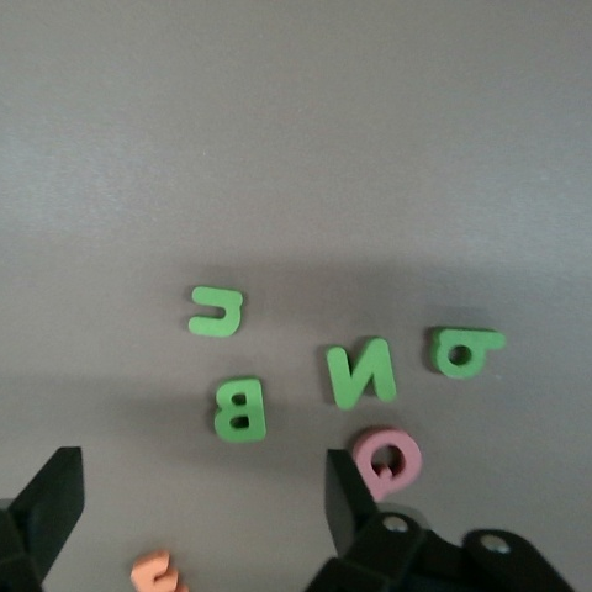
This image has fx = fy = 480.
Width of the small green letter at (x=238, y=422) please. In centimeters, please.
2.3 centimeters.
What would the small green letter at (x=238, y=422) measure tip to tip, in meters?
0.032 meters.
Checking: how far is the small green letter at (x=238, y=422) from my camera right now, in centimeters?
24.2 centimeters.
